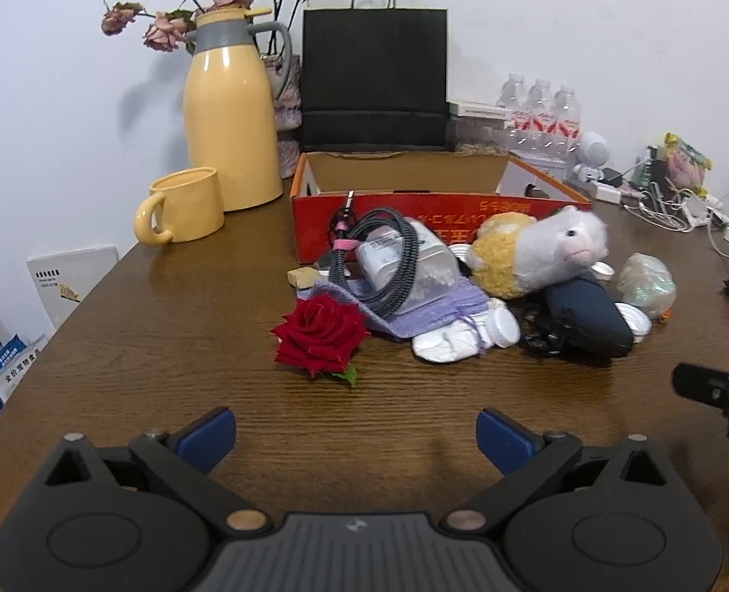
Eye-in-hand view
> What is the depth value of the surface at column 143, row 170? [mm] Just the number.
749
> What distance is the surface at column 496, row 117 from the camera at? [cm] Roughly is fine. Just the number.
55
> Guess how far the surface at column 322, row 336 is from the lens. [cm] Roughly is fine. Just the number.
22
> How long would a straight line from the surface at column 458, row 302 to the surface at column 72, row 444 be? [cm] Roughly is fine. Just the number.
25
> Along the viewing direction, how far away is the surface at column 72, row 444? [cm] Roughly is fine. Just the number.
7
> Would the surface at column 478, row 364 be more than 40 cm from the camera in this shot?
No
